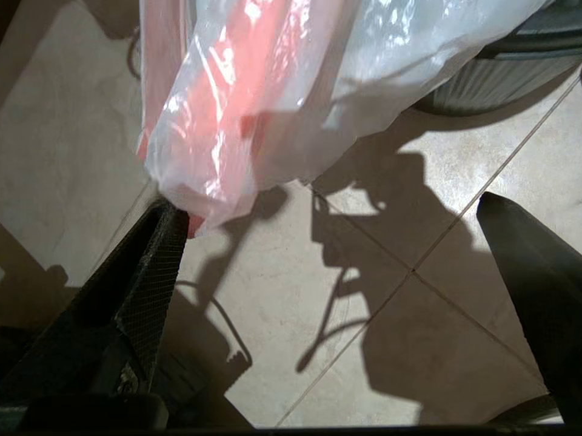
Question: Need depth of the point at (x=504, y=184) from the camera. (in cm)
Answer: Roughly 35.5 centimeters.

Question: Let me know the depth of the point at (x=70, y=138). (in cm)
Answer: 51.4 centimeters from the camera.

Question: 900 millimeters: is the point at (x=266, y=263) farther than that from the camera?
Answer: no

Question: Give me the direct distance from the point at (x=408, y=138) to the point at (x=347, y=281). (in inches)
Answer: Straight line: 6.1 inches.

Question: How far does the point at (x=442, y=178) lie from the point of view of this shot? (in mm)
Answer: 372 millimeters from the camera.

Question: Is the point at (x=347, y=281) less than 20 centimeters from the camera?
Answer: no

